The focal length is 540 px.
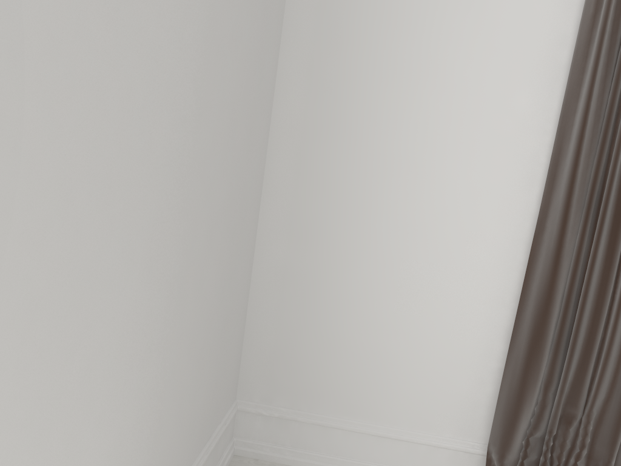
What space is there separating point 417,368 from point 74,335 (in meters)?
1.43

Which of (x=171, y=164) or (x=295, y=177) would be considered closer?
(x=171, y=164)

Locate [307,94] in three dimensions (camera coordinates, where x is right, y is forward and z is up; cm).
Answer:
(-1, 195, 50)

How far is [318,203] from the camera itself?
6.48ft

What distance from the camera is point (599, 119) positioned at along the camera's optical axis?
1742mm

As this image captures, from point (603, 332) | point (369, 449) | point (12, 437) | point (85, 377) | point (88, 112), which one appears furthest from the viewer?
point (369, 449)

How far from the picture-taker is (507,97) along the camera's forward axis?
6.13 feet

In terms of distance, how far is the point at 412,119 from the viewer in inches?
75.2

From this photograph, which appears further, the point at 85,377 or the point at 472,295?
the point at 472,295

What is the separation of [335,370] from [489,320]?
0.59 m

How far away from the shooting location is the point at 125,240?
36.5 inches

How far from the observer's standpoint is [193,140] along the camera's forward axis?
1191mm

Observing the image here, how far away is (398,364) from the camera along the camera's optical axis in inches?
78.2

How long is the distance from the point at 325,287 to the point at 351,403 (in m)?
0.45

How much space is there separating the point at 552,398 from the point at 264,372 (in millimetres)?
1021

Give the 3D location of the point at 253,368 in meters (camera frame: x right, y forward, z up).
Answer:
(-0.22, 2.05, -0.52)

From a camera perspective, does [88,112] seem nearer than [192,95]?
Yes

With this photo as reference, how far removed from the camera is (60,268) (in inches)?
29.3

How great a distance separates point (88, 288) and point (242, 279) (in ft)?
3.47

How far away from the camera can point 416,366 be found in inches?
77.9

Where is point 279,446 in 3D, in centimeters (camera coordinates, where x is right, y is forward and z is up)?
(-12, 206, -82)

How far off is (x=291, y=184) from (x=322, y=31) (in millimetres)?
556

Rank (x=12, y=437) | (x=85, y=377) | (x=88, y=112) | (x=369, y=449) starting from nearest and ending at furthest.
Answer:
(x=12, y=437)
(x=88, y=112)
(x=85, y=377)
(x=369, y=449)
